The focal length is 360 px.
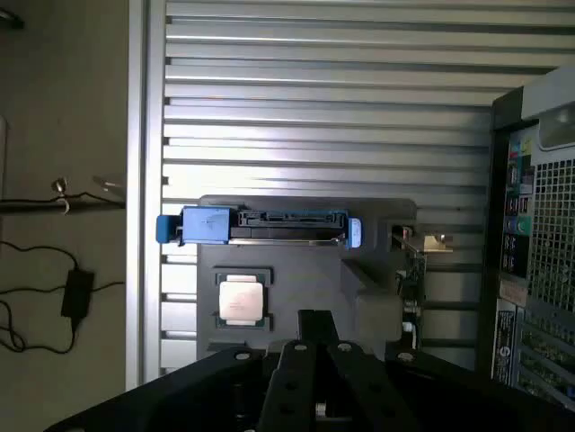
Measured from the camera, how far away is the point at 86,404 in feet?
4.180

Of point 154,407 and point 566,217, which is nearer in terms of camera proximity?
point 154,407

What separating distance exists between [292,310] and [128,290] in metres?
0.173

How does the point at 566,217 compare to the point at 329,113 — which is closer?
the point at 566,217

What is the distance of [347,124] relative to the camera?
35.7 centimetres

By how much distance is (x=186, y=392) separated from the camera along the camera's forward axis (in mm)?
86

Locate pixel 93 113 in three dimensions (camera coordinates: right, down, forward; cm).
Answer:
(-66.7, -36.7, 121.2)

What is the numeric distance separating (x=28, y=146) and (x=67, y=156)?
14.9cm

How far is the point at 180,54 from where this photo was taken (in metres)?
0.360

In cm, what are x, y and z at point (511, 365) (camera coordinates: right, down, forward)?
(21.9, 14.1, 34.0)

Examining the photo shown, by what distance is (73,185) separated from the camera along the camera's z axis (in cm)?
122.7

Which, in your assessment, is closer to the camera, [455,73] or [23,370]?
[455,73]

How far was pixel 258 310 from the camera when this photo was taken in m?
0.342

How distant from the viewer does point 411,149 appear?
355 millimetres

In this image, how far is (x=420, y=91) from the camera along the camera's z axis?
1.159 feet

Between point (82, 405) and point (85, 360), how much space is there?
172 millimetres

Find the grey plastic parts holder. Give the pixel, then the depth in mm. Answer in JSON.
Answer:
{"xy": [305, 202], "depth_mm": 356}

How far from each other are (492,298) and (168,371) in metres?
0.337
